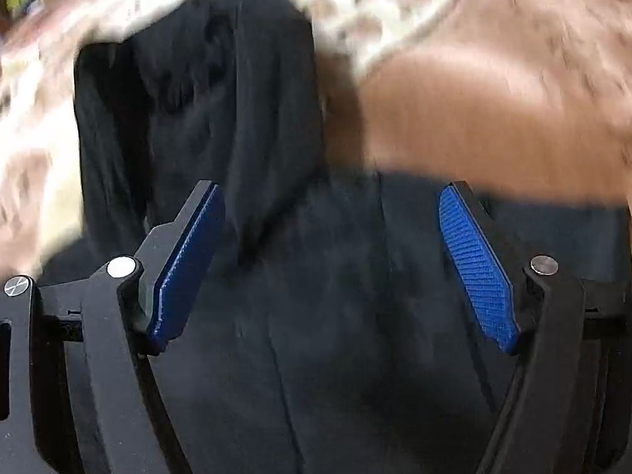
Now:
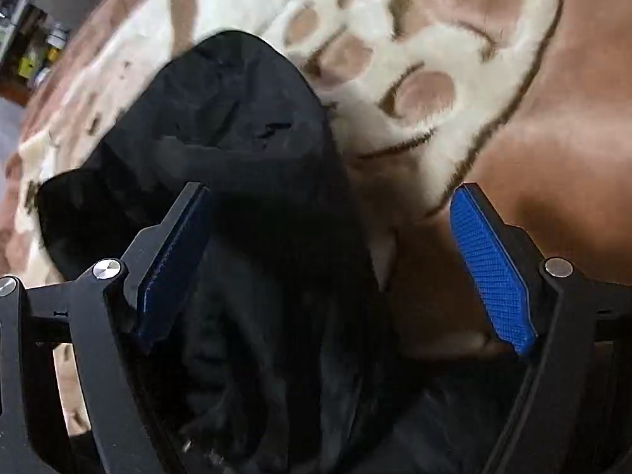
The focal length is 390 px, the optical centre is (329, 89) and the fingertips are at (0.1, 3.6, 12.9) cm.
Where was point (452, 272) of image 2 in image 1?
[356, 120]
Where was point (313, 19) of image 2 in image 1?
out of view
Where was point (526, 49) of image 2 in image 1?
[429, 17]
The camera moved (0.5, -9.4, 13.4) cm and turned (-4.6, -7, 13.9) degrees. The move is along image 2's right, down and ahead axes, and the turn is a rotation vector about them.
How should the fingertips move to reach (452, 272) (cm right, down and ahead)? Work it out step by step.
Same point in image 1: (356, 120)
Lens distortion: too large to triangulate
Depth by eye ≈ 16.2 cm
Right of the camera ≈ 5.8 cm
Down from the camera ≈ 8.6 cm
From the fingertips = (right, down, depth) − fingertips = (5.8, 8.6, 16.2) − (0.1, 3.6, 12.9) = (5.7, 5.0, 3.3) cm
If I closed now, would that point be between the fingertips? no
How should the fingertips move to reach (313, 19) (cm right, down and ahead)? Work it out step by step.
Same point in image 1: out of view, so can't triangulate
Depth by eye ≈ 30.2 cm
Right of the camera = (x − centre x) × depth ÷ focal length = (313 − 329) × 30.2 ÷ 390 = -1.2 cm
Down from the camera = (y − centre y) × depth ÷ focal length = (19 − 89) × 30.2 ÷ 390 = -5.4 cm
From the fingertips = (right, down, depth) − fingertips = (-1.2, -5.4, 30.2) − (0.1, 3.6, 12.9) = (-1.3, -9.0, 17.3) cm
If I closed now, would that point be between the fingertips? no
